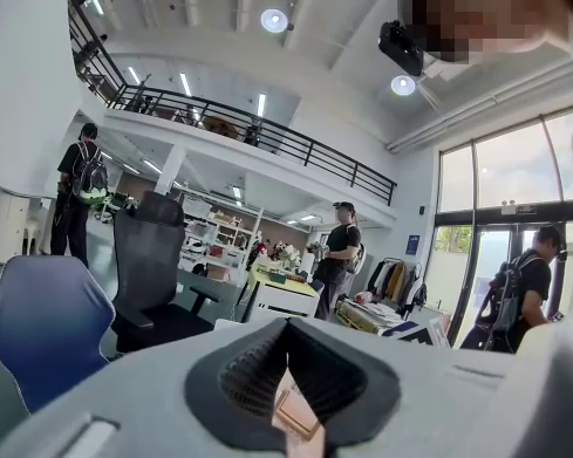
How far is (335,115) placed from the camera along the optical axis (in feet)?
13.835

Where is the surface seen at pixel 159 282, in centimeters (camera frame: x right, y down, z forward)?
(-81.6, 34.5, 96.7)

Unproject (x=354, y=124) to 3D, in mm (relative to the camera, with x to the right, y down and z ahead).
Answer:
(1866, -2893, 4286)

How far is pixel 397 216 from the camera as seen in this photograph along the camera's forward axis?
4104 mm

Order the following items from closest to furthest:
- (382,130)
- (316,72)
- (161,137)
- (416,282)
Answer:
1. (416,282)
2. (161,137)
3. (316,72)
4. (382,130)

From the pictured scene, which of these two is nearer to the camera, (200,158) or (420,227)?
(420,227)

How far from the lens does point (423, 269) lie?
3137mm

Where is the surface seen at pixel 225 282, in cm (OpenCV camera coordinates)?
(-136.5, 120.4, 372.4)

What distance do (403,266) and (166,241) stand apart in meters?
3.903

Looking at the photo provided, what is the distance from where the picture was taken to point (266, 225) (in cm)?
736.1

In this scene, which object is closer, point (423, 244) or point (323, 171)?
point (423, 244)

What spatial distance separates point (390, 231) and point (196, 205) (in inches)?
183.63

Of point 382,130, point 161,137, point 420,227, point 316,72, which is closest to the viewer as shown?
point 161,137

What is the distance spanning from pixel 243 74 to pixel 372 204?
15.568 feet

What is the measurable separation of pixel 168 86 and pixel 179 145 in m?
4.275

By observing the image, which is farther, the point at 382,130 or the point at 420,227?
the point at 382,130

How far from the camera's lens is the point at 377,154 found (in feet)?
14.648

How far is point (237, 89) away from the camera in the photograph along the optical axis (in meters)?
4.833

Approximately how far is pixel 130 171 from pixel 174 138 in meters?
4.692

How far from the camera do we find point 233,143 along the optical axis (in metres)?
3.255

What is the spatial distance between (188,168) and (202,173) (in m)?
0.579

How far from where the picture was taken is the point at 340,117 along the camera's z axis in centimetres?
423.3

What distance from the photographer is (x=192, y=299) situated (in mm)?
2395
